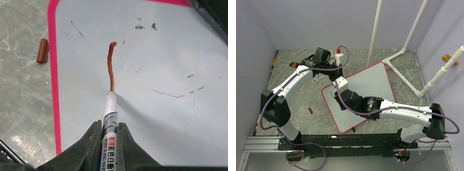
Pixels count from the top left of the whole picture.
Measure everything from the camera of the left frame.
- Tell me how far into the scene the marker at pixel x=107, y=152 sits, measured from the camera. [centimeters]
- Roughly 10.7 cm from the viewpoint.
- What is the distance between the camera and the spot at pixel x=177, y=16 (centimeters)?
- Maybe 15.0 cm.
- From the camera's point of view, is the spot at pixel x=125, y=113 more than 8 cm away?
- yes
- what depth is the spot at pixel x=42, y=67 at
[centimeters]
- It's about 38.4 cm away.
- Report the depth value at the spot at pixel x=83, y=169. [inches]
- The depth is 3.0 in.
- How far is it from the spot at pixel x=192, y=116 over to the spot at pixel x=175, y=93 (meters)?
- Roughly 0.028 m.
